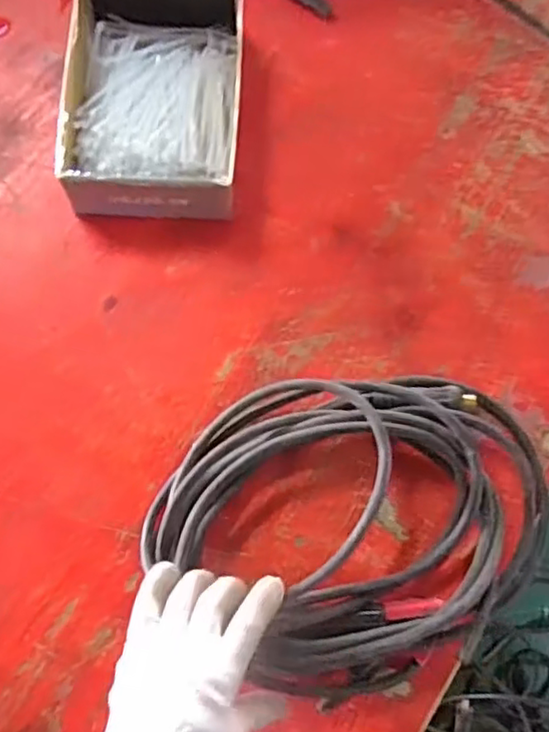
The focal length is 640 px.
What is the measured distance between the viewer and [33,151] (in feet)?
2.33

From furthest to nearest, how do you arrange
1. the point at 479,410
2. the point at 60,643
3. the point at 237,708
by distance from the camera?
the point at 479,410 > the point at 60,643 > the point at 237,708

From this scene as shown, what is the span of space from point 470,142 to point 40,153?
0.47 m

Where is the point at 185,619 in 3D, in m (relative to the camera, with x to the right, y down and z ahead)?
(-0.070, 0.200, 0.490)

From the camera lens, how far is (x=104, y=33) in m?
0.72

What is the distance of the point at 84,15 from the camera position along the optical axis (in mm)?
702

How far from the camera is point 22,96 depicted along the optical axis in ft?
2.37

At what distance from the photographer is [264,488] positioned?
616 mm

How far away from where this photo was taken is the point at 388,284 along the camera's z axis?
68.2cm

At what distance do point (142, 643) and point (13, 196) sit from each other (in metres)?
0.49

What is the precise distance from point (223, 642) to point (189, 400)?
24.5 centimetres

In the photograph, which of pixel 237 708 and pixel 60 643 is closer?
pixel 237 708

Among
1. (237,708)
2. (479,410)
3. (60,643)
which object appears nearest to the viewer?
(237,708)

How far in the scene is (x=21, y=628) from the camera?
0.57 meters

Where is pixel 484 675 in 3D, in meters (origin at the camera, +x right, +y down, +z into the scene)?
(0.434, 0.642, 1.303)

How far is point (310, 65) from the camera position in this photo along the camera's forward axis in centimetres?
73.8

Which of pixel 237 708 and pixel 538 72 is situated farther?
pixel 538 72

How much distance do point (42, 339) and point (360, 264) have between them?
0.34 m

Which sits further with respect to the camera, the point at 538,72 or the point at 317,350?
the point at 538,72

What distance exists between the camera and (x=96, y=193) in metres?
0.65

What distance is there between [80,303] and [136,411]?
0.13m

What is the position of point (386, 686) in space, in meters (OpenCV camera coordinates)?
(0.102, 0.291, 0.568)

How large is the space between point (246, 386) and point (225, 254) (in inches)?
5.71
